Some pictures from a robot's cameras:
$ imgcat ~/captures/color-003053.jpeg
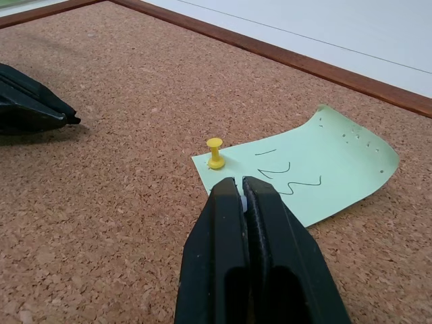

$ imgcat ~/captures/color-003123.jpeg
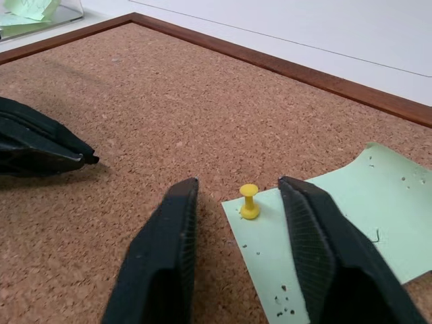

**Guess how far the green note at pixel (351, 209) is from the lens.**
10.2 cm

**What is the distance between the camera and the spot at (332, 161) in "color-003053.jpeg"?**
11.7 cm

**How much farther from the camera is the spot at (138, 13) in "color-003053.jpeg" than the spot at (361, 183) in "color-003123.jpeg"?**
13.4 cm

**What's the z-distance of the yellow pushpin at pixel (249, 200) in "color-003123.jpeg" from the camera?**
9.7 cm

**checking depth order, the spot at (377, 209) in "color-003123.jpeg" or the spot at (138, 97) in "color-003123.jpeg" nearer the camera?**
The spot at (377, 209) in "color-003123.jpeg"

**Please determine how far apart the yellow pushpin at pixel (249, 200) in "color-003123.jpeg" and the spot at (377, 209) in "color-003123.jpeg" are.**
5.1 cm

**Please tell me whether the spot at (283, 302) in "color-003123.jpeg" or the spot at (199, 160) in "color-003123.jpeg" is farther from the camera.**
The spot at (199, 160) in "color-003123.jpeg"

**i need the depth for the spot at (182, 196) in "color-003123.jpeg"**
8.2 cm

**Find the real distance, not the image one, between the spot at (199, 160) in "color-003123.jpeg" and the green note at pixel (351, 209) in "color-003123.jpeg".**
6.6 cm

